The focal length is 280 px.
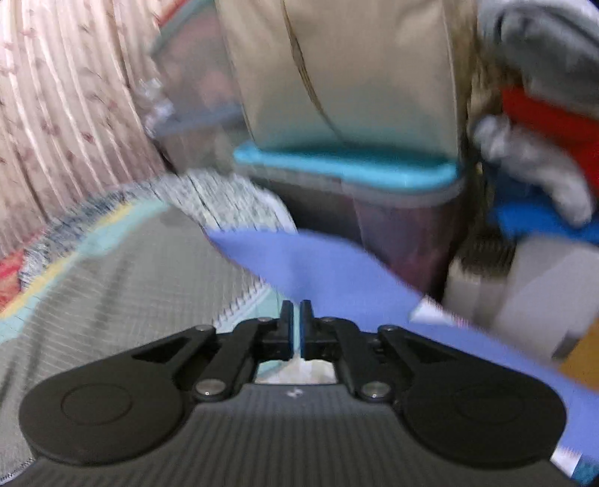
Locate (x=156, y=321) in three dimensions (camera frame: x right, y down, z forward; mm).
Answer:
(-149, 87, 258)

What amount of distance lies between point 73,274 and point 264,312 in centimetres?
27.6

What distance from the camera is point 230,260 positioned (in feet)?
0.990

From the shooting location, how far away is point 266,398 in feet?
0.178

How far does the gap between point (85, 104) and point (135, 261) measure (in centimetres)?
71.2

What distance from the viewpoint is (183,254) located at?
0.298 metres

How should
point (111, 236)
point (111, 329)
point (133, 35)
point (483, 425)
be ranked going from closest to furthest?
point (483, 425), point (111, 329), point (111, 236), point (133, 35)

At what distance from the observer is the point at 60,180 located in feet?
2.089

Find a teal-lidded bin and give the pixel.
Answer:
(347, 168)

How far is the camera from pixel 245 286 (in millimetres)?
282

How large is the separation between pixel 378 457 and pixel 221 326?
24.2 cm

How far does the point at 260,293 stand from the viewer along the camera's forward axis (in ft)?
0.910

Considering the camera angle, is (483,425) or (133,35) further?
(133,35)

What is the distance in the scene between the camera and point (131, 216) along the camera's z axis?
1.218 ft

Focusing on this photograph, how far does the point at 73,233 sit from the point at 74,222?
0.206 ft

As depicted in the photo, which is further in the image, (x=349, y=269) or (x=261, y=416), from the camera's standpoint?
(x=349, y=269)

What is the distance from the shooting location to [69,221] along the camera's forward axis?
46.6 cm

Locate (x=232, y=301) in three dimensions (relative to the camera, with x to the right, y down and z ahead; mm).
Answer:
(-67, 63, 272)
